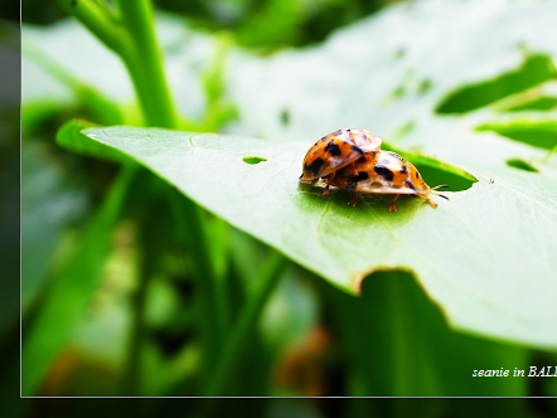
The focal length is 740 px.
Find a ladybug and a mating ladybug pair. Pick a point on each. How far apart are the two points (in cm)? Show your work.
Ladybug: pixel (384, 178), depth ≈ 8.1 cm
Mating ladybug pair: pixel (362, 168), depth ≈ 8.4 cm
Offset in the image plane ≈ 0.3 cm
Depth offset = 8.4 - 8.1 = 0.3 cm
Straight-line distance = √(offset in the image plane² + depth offset²) = √(0.3² + 0.3²) = 0.4 cm
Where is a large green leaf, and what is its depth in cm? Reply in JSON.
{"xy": [450, 246], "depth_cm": 7.2}
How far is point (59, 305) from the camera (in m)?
0.113
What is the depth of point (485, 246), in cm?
7.2
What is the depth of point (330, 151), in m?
0.084
